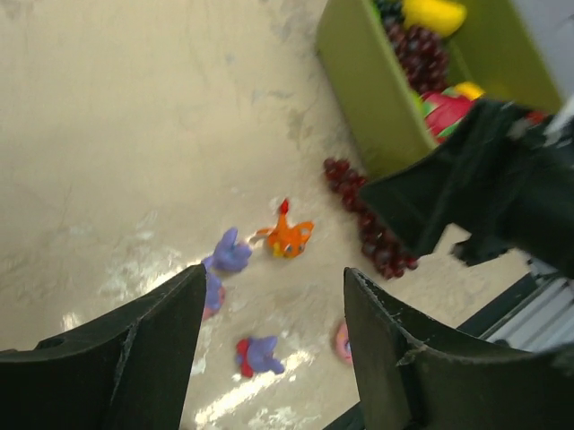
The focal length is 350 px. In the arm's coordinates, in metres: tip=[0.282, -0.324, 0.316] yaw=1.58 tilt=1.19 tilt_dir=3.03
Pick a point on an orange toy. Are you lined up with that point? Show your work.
Orange toy: at (289, 236)
Going straight down, the gripper lands at: (209, 314)
Offset right in the image ≈ 0.082 m
Offset up in the image ≈ 0.089 m
Image right, in the arm's axes = (cos(yaw), sin(yaw)) = (cos(1.58), sin(1.58)) = (-0.009, 1.000)
Image up, in the arm's axes = (-sin(yaw), cos(yaw)) = (-1.000, -0.009)
Move = offset right × image right + offset up × image up = 0.082 × (-0.009, 1.000) + 0.089 × (-1.000, -0.009) = (-0.090, 0.081) m
Target = tip + move = (0.282, -0.324) + (-0.090, 0.081) = (0.192, -0.243) m
Length of the move = √((-0.090)² + 0.081²) = 0.121 m
Lined up (within 0.02 m)? 0.121 ≥ 0.02, so no
